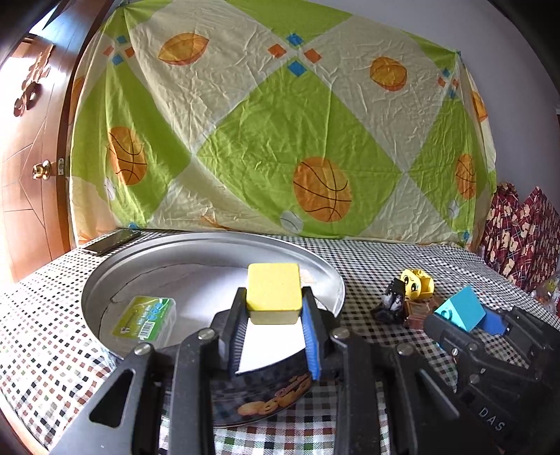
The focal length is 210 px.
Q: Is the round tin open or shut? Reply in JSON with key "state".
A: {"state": "open"}
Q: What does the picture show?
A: A black gripper holds a yellow block by a round tin on a checked cloth, with another gripper holding a blue block and a basketball-patterned cloth hanging behind.
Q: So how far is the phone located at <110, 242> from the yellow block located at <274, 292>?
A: 48.1 cm
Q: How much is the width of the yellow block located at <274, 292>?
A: 2.8 cm
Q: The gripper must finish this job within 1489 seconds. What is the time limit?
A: 1489 seconds
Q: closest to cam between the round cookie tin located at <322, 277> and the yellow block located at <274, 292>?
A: The yellow block
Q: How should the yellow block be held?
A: Gently, by its opposite sides
